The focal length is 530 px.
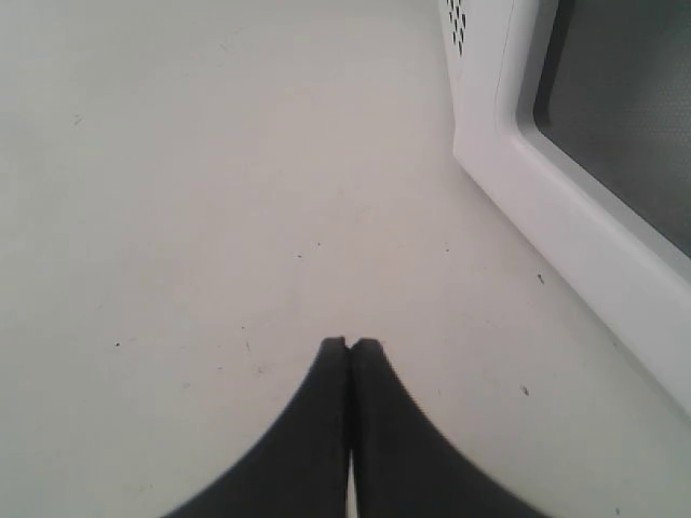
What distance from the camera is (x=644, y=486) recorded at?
22.1cm

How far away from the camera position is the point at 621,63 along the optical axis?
0.766ft

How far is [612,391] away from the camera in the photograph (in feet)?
0.832

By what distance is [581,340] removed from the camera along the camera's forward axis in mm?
276

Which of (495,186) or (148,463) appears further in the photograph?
(495,186)

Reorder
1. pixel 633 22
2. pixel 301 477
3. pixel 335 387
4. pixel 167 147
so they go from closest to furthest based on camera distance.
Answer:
pixel 301 477, pixel 335 387, pixel 633 22, pixel 167 147

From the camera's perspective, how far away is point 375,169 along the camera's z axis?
39.3cm

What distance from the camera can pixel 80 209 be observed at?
362 mm

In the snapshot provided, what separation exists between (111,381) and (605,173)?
0.259 metres

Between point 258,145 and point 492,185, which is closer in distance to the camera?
point 492,185

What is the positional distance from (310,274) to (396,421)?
0.233m

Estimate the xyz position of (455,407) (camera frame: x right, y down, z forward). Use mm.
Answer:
(52, 80, 248)

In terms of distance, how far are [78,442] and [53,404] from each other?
1.06 inches

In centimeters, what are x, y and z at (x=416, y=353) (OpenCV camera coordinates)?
(3.7, 6.0, 27.1)

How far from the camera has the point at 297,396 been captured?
90mm

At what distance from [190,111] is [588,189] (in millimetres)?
334

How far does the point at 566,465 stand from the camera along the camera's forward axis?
0.227 meters

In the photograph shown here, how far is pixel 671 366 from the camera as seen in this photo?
23.4cm

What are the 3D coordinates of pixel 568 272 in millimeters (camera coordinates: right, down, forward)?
(119, 20, 282)

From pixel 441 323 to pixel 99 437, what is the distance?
173mm

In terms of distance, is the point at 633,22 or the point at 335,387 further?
the point at 633,22

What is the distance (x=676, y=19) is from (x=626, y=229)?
87 millimetres

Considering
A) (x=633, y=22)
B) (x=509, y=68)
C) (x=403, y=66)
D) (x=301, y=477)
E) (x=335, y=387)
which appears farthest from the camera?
(x=403, y=66)
